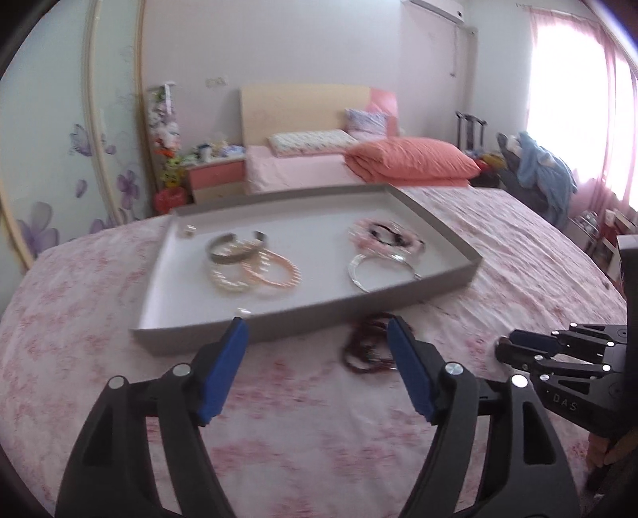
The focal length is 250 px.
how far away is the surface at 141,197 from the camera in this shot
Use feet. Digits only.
5.0
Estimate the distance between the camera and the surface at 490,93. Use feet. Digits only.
5.9
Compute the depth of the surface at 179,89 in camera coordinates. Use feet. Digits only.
4.7
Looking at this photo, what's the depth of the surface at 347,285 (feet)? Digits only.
0.8
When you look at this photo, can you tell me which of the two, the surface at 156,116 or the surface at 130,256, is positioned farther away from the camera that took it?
surface at 156,116
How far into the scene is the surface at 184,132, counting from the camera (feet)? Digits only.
5.5
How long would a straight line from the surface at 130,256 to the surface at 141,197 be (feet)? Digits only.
5.7
